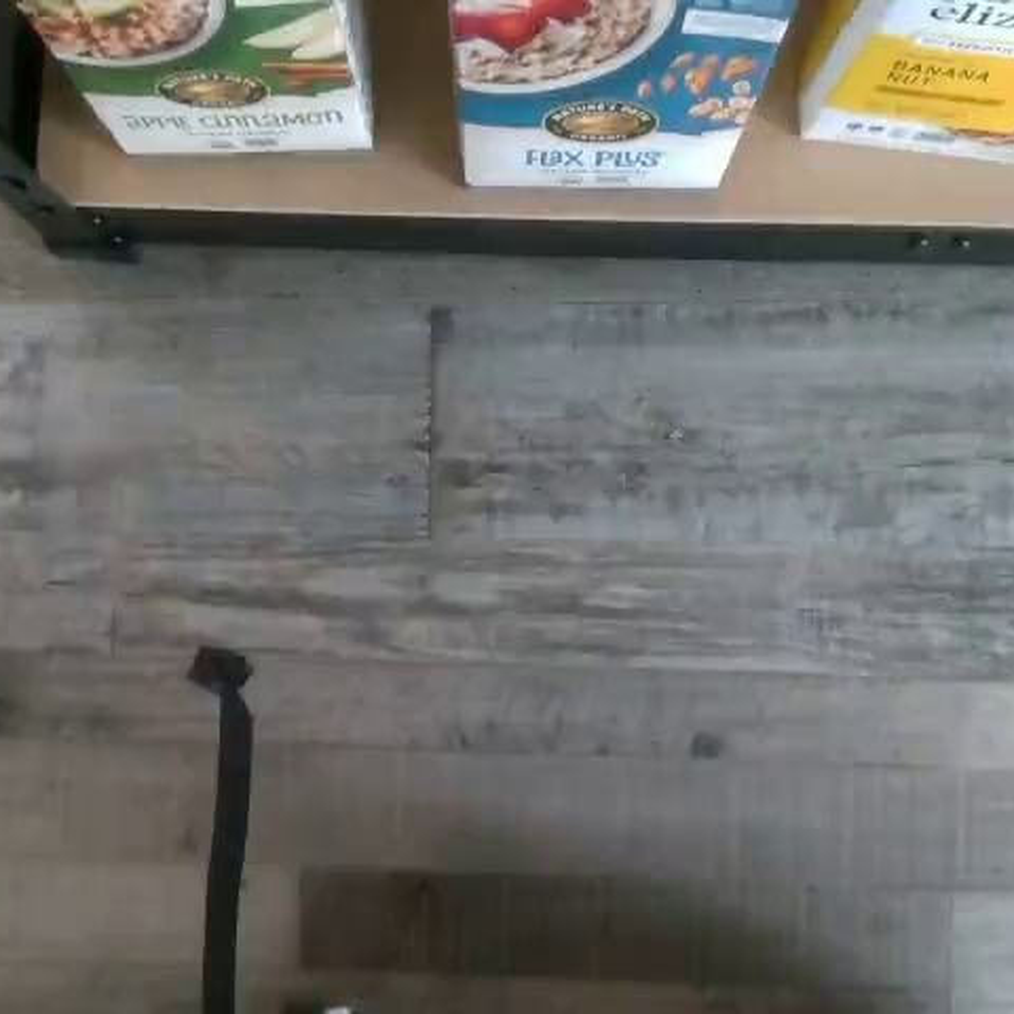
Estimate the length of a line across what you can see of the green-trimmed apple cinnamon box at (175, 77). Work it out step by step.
True size ≈ 12.9 cm
Endpoints: (70, 77), (368, 77)
Apparent size = 368 − 70 = 298 px
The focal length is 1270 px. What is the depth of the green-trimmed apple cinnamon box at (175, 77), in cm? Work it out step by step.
Distance = focal length × true size ÷ apparent size = 1270 × 12.9 ÷ 298 = 55.0 cm
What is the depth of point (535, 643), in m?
0.707
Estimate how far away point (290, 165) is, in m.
0.648
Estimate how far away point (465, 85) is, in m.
0.527
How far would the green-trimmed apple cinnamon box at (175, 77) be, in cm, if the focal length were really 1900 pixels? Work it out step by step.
Distance = focal length × true size ÷ apparent size = 1900 × 12.9 ÷ 298 = 82.2 cm
